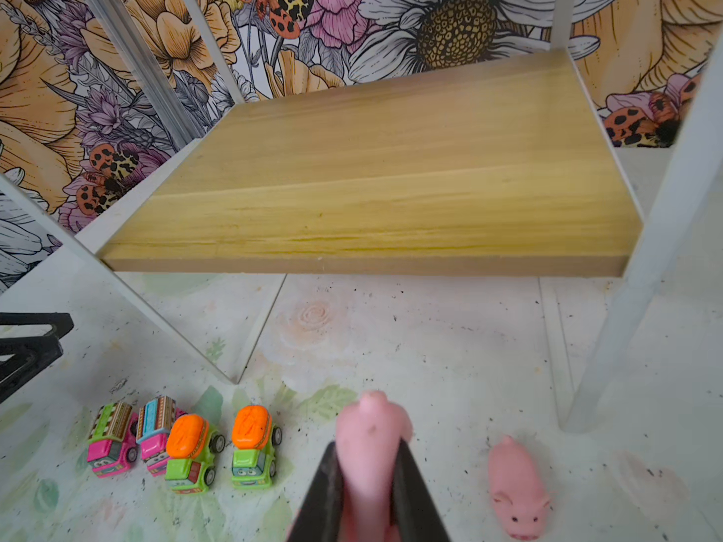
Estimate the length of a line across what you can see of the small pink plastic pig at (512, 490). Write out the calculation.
True span ~ 3.2 cm
Edge pixels: (492, 499), (540, 478)
Apparent span = sqrt((540 - 492)**2 + (499 - 478)**2) = 52 px
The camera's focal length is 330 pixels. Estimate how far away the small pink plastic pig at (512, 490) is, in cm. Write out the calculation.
Depth = focal length * true span / apparent span = 330 * 3.2 / 52 = 20.3 cm
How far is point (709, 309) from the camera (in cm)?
26.3
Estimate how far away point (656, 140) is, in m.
0.412
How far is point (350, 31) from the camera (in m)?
0.482
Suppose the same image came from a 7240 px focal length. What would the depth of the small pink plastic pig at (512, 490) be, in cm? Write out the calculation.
Depth = focal length * true span / apparent span = 7240 * 3.2 / 52 = 445.5 cm
